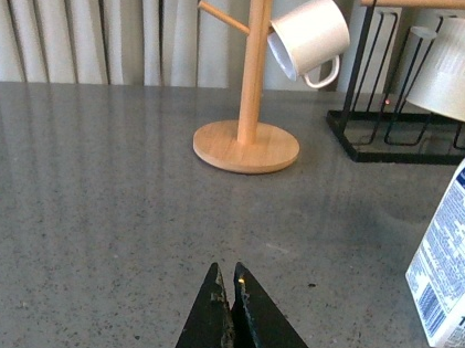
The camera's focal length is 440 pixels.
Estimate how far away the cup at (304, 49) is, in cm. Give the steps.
True size ≈ 8.0 cm
Edge pixels: (279, 62), (347, 28)
Size in the image = √((347 − 279)² + (62 − 28)²) = 76 px
Distance = focal length × true size / size in the image = 440 × 8.0 / 76 = 46.3 cm
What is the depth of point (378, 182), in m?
0.48
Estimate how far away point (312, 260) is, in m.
0.37
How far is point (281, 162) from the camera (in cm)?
48.9
